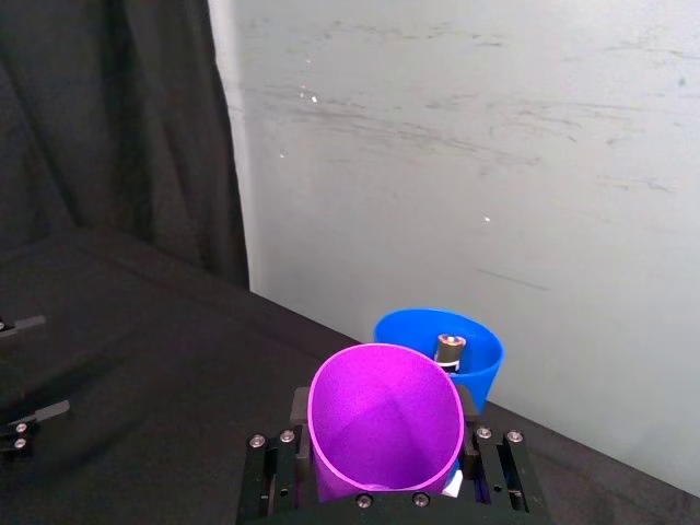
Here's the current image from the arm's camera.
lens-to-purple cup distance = 6.5 inches
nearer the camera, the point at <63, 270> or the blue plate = Blue plate not found
